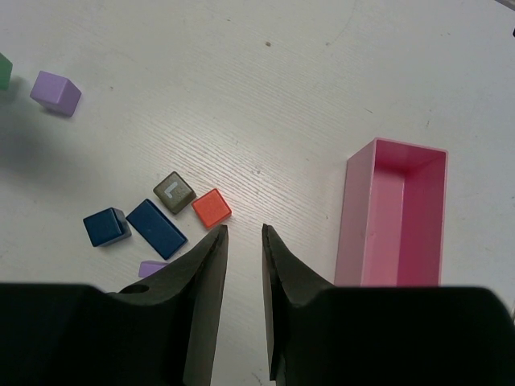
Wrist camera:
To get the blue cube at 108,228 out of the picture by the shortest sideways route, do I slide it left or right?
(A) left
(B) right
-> A
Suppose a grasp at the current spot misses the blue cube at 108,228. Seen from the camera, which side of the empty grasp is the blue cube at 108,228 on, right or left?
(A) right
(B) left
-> B
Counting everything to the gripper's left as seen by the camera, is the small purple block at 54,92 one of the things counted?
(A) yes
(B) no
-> A
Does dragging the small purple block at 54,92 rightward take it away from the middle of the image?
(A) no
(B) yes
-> A
